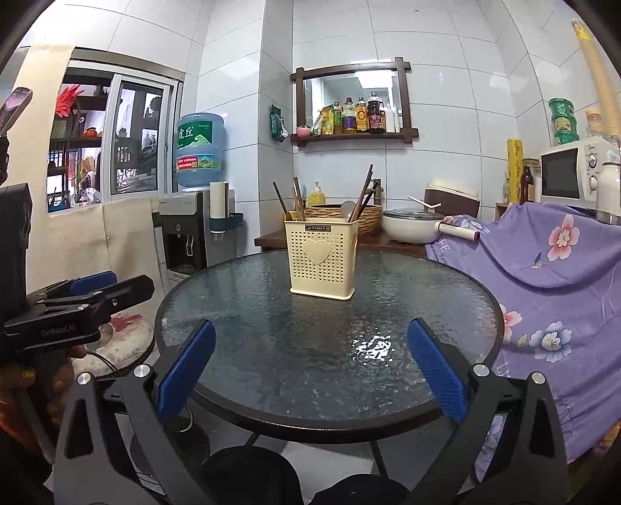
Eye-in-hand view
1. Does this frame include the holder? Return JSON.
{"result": true}
